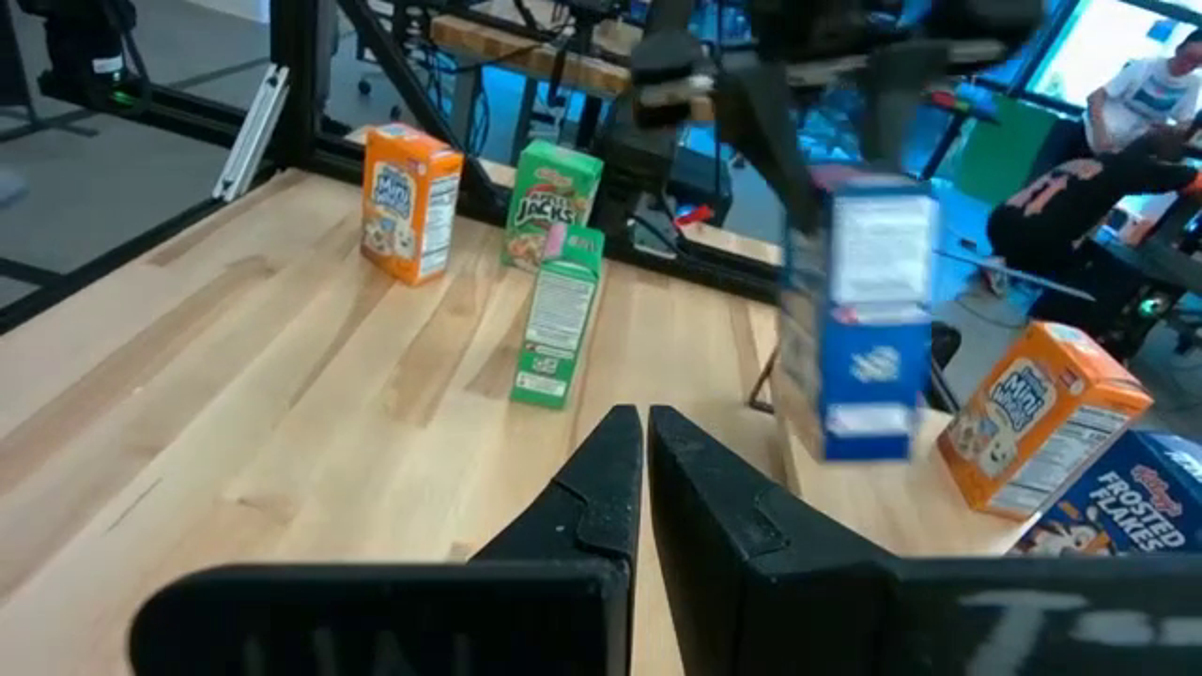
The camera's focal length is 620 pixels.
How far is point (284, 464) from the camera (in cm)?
36.6
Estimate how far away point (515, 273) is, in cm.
62.8
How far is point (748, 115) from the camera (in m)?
0.278
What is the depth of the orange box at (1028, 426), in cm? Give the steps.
True size ≈ 12.9 cm
Opposite edges: (962, 493), (1103, 352)
Size in the image = sqrt((1103 - 962)^2 + (493 - 352)^2) = 199 px
Distance = focal length * true size / size in the image = 620 * 12.9 / 199 = 40.2 cm
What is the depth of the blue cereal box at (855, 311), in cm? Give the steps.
True size ≈ 12.3 cm
Opposite edges: (846, 458), (864, 174)
Size in the image = sqrt((864 - 846)^2 + (458 - 174)^2) = 285 px
Distance = focal length * true size / size in the image = 620 * 12.3 / 285 = 26.8 cm
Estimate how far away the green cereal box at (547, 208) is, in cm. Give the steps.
True size ≈ 12.7 cm
Opposite edges: (529, 271), (566, 149)
Size in the image = sqrt((566 - 529)^2 + (271 - 149)^2) = 127 px
Distance = focal length * true size / size in the image = 620 * 12.7 / 127 = 62.0 cm
